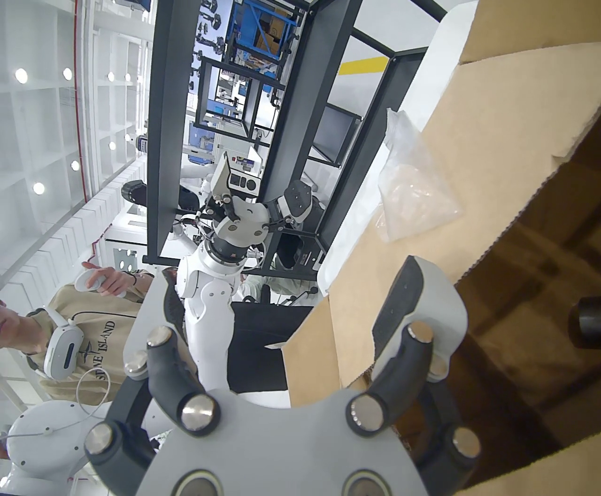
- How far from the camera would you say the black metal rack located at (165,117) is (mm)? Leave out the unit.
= 479
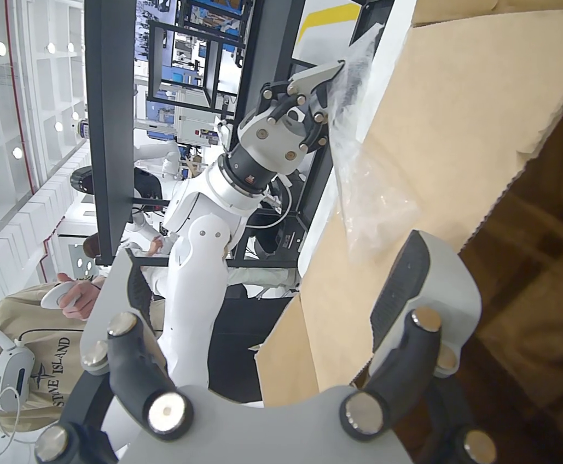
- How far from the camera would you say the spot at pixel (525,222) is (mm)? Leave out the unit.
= 218
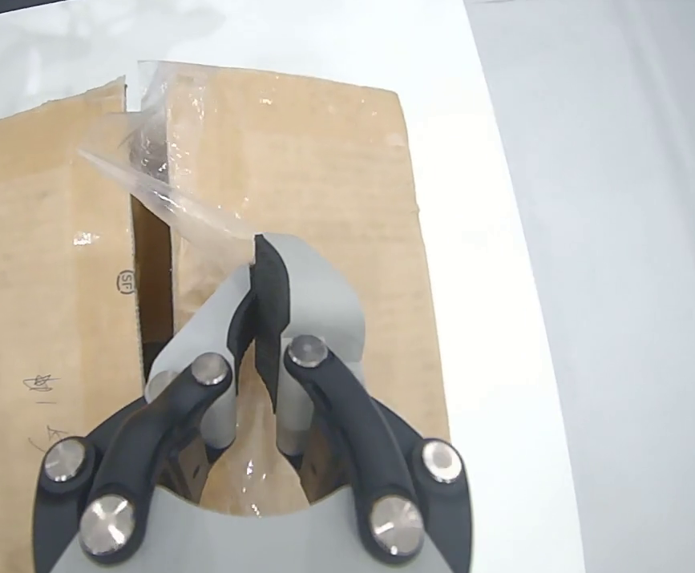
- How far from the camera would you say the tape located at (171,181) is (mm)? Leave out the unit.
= 141
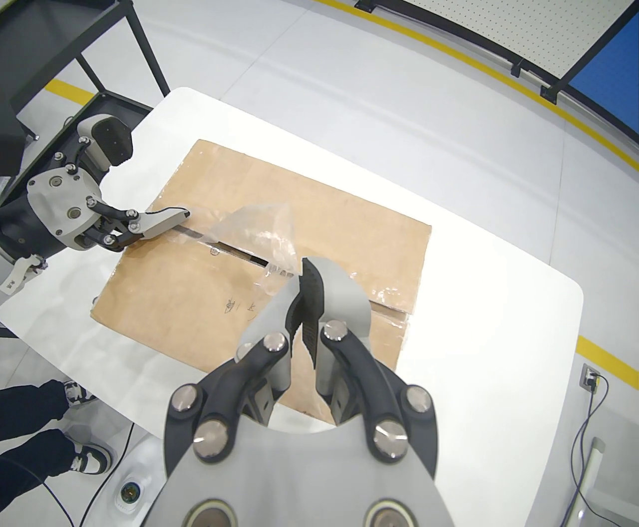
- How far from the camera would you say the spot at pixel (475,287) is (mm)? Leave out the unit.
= 441
